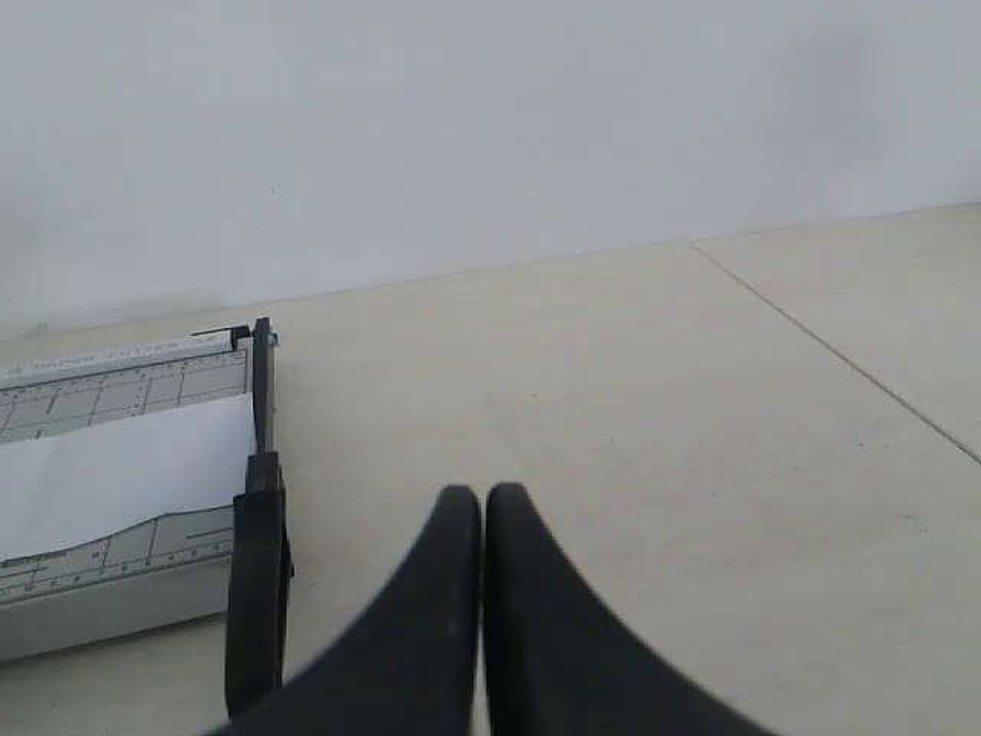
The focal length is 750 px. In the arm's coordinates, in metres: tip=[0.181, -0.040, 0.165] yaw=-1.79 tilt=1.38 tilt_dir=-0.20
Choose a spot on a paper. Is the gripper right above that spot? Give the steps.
Paper: pixel (80, 486)
Going straight down, the gripper lands: below the picture
Gap right in the picture ≈ -0.229 m
Gap up in the picture ≈ 0.227 m
Picture right, in the arm's axes = (cos(yaw), sin(yaw)) = (cos(-1.79), sin(-1.79)) = (-0.217, -0.976)
Picture up, in the arm's axes = (-sin(yaw), cos(yaw)) = (0.976, -0.217)
Move = gap right × picture right + gap up × picture up = -0.229 × (-0.217, -0.976) + 0.227 × (0.976, -0.217) = (0.271, 0.174) m
New position = tip + move = (0.181, -0.040) + (0.271, 0.174) = (0.452, 0.134) m
Length of the move = √(0.271² + 0.174²) = 0.322 m
Lined up (within 0.02 m)? 0.322 ≥ 0.02, so no
